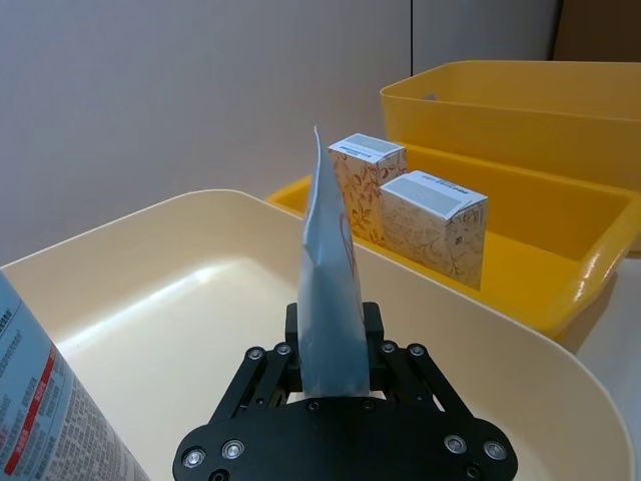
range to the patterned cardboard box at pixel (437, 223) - 23.4 cm
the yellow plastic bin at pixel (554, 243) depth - 33.8 cm
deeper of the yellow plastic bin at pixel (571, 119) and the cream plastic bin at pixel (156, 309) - The cream plastic bin
